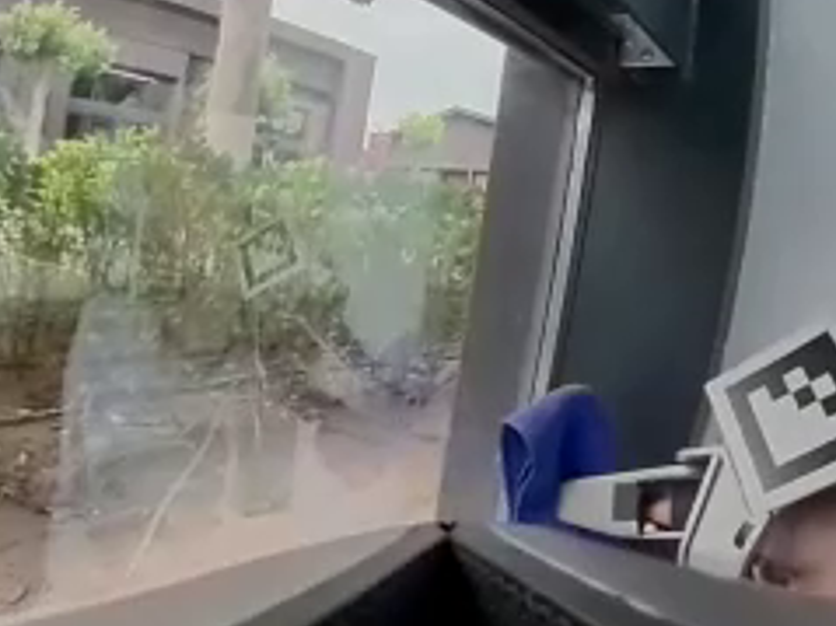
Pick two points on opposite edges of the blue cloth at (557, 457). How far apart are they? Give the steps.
True span ≈ 6.8 cm
Edges: (557, 389), (557, 505)
Span in pixels = 505 − 389 = 116 px
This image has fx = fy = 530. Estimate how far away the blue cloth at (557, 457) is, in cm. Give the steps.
Distance = focal length × true span / span in pixels = 530 × 6.8 / 116 = 31.1 cm
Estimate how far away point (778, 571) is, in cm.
17.4
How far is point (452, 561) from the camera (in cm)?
10.0
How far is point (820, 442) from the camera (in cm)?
16.9
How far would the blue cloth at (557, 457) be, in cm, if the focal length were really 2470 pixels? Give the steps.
Distance = focal length × true span / span in pixels = 2470 × 6.8 / 116 = 144.8 cm
